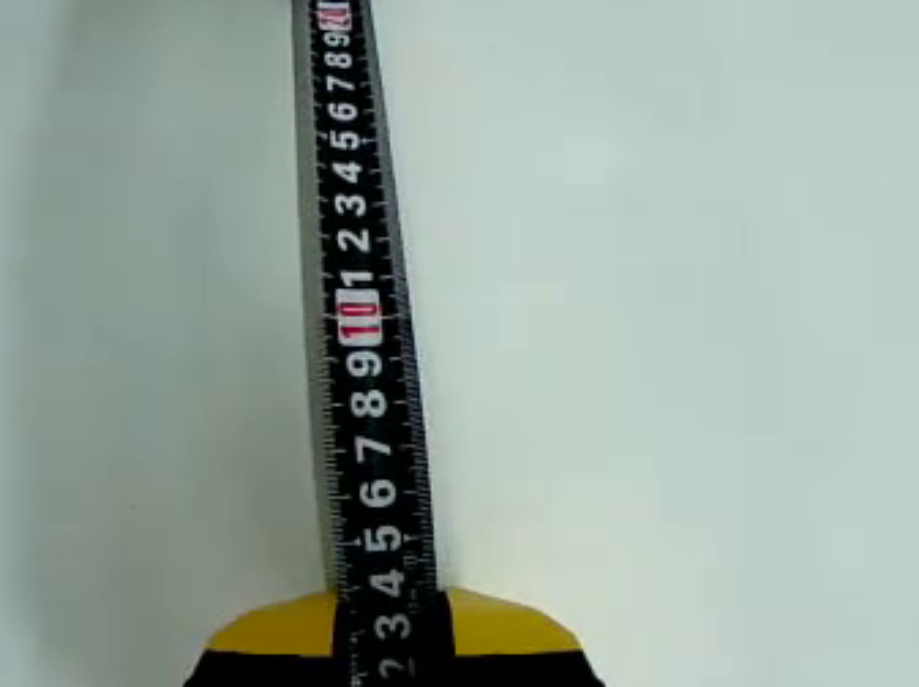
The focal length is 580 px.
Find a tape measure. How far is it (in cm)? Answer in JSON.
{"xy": [394, 625], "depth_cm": 10.9}
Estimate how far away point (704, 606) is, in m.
0.122
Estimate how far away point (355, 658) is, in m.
0.106
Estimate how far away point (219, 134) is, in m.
0.162
